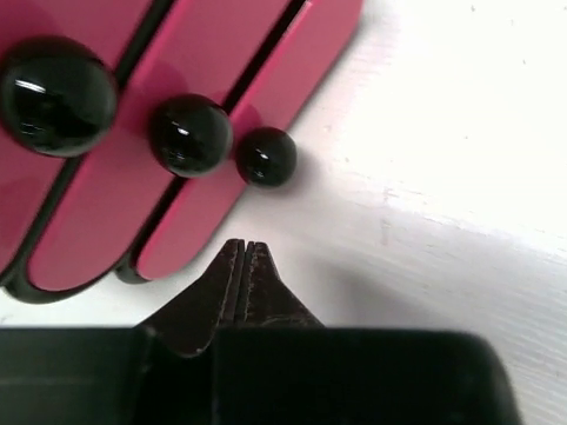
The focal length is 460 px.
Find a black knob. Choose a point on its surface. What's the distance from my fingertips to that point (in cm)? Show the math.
Where the fingertips would meet: pixel (247, 252), depth ~ 14.9 cm
Black knob: pixel (54, 92), depth ~ 11.0 cm
Ahead = object depth - fingertip depth = 11.0 - 14.9 = -3.9 cm
Right of the fingertips ~ -4.5 cm
Down from the fingertips ~ -4.2 cm
Total distance = sqrt(ahead**2 + right**2 + down**2) = sqrt((-3.9)**2 + (-4.5)**2 + (-4.2)**2) = 7.3 cm
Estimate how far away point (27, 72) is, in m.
0.109
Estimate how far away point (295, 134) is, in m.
0.252
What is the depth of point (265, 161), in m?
0.214
